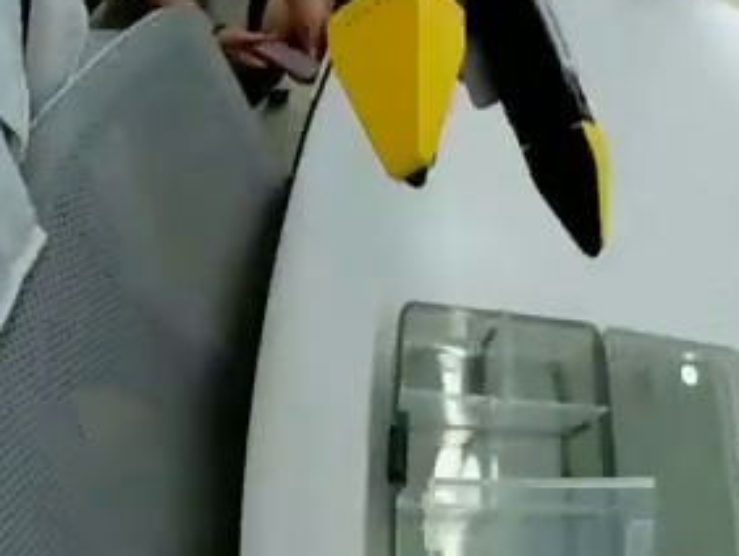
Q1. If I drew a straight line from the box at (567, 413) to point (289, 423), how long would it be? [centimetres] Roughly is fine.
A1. Somewhere around 15 cm.

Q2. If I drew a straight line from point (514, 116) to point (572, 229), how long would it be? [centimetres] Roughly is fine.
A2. Somewhere around 5 cm.

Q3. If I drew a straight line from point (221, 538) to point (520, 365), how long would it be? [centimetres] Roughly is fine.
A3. Somewhere around 21 cm.

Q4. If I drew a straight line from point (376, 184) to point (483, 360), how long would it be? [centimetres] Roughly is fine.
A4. Somewhere around 15 cm.

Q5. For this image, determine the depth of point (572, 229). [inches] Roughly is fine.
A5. Roughly 8 in.

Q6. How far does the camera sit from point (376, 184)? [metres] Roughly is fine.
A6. About 0.39 m.

